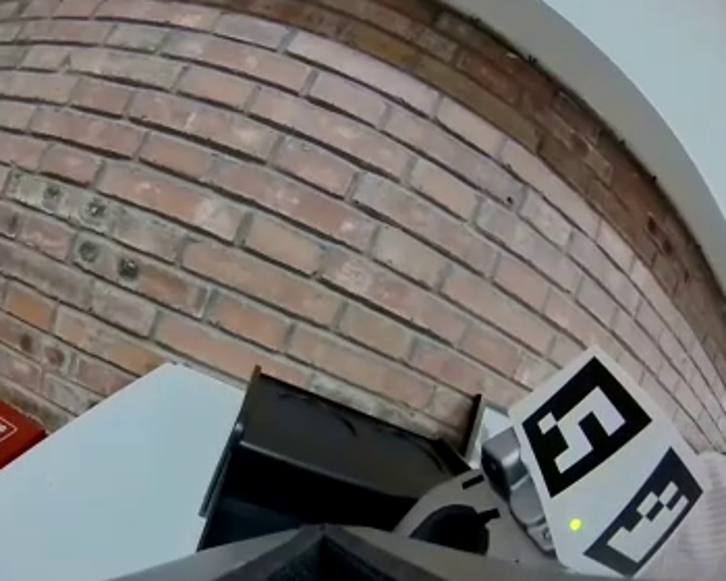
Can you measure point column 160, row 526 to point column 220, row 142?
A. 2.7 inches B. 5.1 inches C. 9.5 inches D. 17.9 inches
D
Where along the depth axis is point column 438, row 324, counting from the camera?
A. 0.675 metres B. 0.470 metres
B
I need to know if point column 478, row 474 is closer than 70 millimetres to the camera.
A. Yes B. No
B
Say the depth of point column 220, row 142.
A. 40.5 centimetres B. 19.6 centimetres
A
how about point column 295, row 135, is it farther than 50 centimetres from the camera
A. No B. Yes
A
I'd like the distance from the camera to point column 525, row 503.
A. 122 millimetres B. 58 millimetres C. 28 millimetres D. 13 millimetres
A
